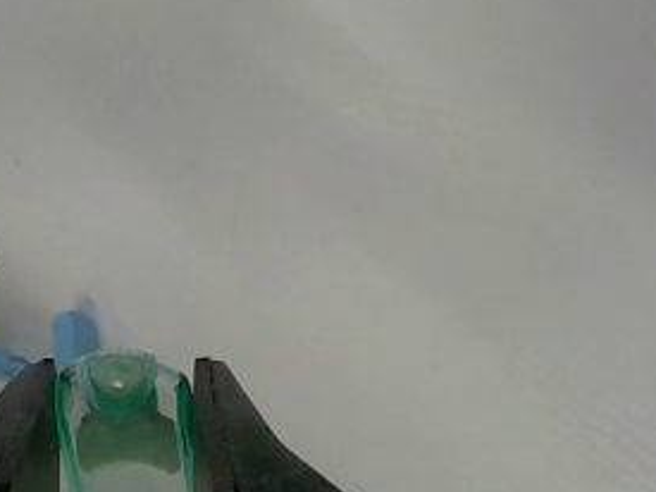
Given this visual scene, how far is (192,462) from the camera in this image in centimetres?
15.1

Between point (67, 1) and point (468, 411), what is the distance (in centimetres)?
28.0

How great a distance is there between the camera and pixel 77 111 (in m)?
0.458

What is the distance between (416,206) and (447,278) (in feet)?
0.103

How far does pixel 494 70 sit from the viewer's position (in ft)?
1.251

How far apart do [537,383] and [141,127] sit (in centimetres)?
21.1

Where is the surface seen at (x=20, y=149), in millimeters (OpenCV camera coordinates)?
(-159, -50, 471)

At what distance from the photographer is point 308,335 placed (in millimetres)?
399

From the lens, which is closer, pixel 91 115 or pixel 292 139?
pixel 292 139

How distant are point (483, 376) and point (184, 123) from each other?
0.572ft

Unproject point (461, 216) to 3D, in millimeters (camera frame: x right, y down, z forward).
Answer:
(50, -11, 380)

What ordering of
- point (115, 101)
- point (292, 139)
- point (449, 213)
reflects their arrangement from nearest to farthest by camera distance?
1. point (449, 213)
2. point (292, 139)
3. point (115, 101)

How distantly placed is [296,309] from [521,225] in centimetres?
9.6

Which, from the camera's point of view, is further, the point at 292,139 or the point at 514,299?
the point at 292,139

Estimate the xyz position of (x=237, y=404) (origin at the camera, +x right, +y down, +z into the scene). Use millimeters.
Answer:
(-12, 20, 121)

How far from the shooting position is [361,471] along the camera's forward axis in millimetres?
384

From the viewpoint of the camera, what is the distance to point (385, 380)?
0.384m

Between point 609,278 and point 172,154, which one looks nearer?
point 609,278

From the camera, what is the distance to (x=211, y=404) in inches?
4.72

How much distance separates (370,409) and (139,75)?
0.192m

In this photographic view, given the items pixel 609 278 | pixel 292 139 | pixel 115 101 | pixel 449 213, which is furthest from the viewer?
pixel 115 101

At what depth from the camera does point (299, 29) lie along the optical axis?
416 millimetres

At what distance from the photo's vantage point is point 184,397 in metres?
0.148
